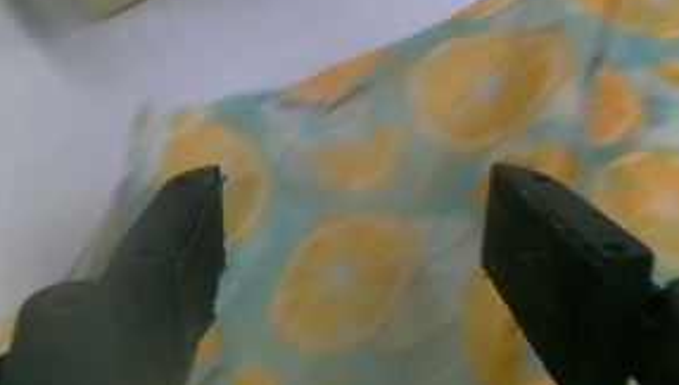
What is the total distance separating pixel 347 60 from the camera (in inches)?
9.44

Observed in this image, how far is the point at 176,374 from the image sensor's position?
0.073 metres

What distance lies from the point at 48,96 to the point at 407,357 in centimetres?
20.1

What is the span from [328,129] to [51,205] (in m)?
0.118

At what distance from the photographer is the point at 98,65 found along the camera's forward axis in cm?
24.5

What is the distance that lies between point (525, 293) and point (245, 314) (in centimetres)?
10.4

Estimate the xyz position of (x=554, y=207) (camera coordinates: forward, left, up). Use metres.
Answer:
(0.084, -0.034, -0.002)

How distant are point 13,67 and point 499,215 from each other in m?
0.252

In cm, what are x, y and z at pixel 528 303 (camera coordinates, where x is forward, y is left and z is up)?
(8.7, -3.1, -1.8)

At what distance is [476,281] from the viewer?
16.9cm

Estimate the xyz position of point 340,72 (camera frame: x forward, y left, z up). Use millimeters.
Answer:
(235, 0, 55)

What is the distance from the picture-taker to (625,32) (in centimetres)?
24.1

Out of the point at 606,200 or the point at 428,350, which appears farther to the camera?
the point at 606,200

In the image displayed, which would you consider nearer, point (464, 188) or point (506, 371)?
point (506, 371)

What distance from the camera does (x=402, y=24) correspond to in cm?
25.4

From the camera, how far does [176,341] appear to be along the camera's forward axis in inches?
2.80

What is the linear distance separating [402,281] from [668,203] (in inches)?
4.14

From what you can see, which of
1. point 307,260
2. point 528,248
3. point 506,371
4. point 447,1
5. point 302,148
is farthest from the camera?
point 447,1

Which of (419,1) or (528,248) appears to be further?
(419,1)

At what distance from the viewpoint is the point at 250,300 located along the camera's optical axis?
0.561 feet

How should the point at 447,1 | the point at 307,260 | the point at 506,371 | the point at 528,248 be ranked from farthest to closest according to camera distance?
the point at 447,1, the point at 307,260, the point at 506,371, the point at 528,248

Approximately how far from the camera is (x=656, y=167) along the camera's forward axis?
202 mm

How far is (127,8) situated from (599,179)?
239 mm
